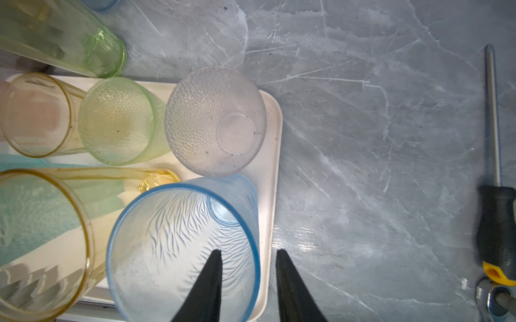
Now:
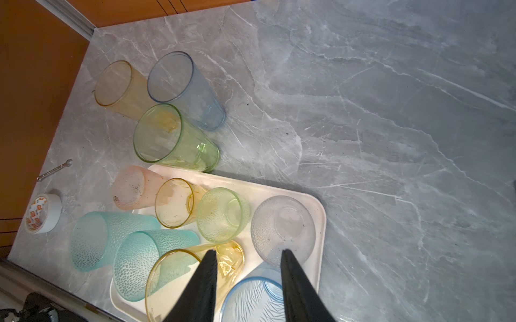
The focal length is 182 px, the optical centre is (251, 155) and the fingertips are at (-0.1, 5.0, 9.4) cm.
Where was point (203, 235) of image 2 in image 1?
[99, 159]
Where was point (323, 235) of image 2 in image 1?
[279, 141]
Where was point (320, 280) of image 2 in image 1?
[277, 192]
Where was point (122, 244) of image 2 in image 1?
out of view
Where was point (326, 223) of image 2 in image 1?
[282, 126]
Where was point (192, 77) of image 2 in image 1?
out of view
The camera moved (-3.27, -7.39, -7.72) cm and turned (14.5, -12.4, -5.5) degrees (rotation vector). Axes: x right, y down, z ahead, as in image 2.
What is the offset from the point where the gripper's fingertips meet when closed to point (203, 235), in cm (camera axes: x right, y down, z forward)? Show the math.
Match in image 1: (99, 159)
Lens distortion: small
Corrected for the turn = (99, 159) rotated by (-14.5, 12.4, 5.5) degrees = (152, 191)
Disparity in x = 152 - 203 = -51 px
Pixels from centre = 152 - 251 = -99 px
Depth = (focal length * move right - pixels from centre * move ahead) / disparity = (182 * (-3.27) - (-99) * (-7.72)) / (-51) = (-595.14 - 764.28) / (-51) = -1359.42 / (-51) = 26.7 cm
Right of the camera: about -7.1 cm
Down from the camera: about 11.0 cm
From the fingertips = (right, down, depth) - fingertips = (-7.1, 11.0, 26.7) - (-0.1, 5.0, 9.4) = (-7.0, 6.0, 17.3) cm
Would the fingertips close on that exact spot? no
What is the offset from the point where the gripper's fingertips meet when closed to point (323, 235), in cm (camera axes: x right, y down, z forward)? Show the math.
Match in image 1: (279, 141)
Lens distortion: small, but non-square pixels can throw off triangulation
Depth by eye: about 27.7 cm
Right of the camera: about 10.9 cm
Down from the camera: about 11.5 cm
From the fingertips = (right, down, depth) - fingertips = (10.9, 11.5, 27.7) - (-0.1, 5.0, 9.4) = (11.0, 6.5, 18.3) cm
Would the fingertips close on that exact spot? no
